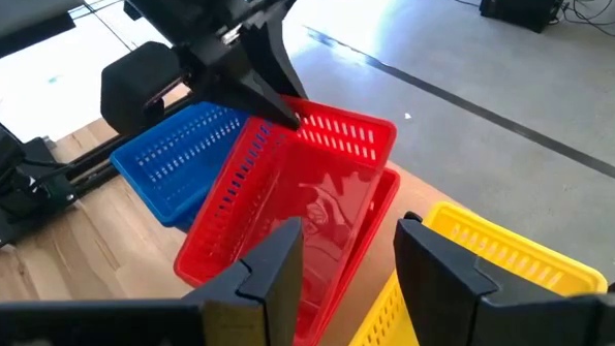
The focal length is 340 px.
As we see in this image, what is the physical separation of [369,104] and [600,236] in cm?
121.3

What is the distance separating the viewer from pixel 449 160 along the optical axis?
63.32 inches

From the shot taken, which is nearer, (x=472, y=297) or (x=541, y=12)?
(x=472, y=297)

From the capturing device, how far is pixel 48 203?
20.98 inches

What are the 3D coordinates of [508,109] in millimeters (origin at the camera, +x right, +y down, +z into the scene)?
(1089, -343, 1776)

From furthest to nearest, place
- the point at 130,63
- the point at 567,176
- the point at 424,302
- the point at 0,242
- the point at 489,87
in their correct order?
the point at 489,87, the point at 567,176, the point at 0,242, the point at 130,63, the point at 424,302

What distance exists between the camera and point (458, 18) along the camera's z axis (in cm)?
242.2

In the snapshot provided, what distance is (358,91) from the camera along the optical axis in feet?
6.580

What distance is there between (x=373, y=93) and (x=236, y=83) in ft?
6.039

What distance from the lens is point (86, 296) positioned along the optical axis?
45.4 centimetres

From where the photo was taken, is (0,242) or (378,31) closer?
(0,242)

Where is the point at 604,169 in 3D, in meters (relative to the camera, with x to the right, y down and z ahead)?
(1.359, -0.014, 1.477)

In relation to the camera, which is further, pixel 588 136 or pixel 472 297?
pixel 588 136

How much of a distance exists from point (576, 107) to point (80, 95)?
7.162ft

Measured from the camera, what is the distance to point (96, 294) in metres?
0.455

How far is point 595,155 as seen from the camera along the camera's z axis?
153.1 cm

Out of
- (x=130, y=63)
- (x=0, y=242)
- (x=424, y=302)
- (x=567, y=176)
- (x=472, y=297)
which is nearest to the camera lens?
(x=472, y=297)

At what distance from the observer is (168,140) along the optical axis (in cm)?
36.5

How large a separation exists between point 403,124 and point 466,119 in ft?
1.101

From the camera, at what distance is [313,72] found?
215.8 cm

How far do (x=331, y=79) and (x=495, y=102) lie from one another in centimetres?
96.2

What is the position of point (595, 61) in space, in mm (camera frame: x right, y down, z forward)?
(1748, -677, 1955)

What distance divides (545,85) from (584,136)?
417 millimetres
